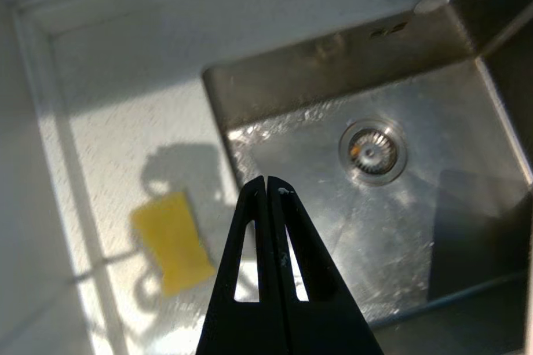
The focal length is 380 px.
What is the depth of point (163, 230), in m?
0.388
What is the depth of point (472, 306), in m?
0.562
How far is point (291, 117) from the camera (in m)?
0.640
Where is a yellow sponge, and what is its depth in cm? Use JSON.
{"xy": [162, 220], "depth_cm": 39.0}
